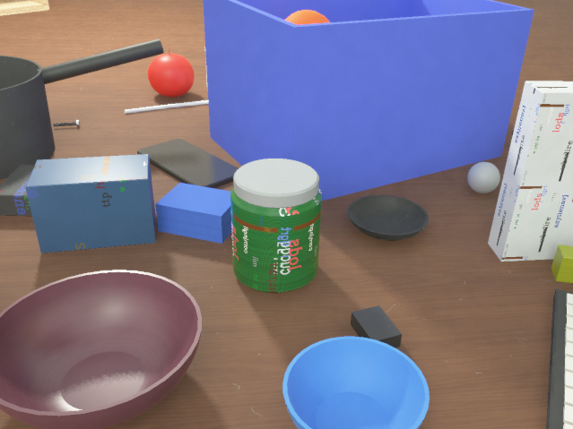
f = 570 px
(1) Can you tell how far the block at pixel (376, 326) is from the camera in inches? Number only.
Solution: 19.5
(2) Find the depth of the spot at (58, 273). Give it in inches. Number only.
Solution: 23.0
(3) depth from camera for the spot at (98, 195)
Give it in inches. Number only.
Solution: 23.4
